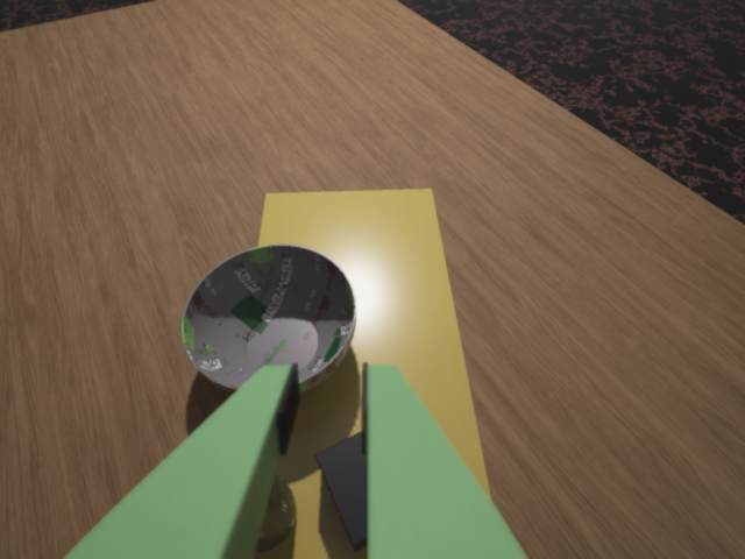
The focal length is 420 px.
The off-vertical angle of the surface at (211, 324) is 33 deg.
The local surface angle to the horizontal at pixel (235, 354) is 33 deg.
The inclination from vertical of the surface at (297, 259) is 9 deg.
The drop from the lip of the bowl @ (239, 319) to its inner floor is 6.4 centimetres.
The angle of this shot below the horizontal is 53 deg.
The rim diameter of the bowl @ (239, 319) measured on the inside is 14.9 centimetres.
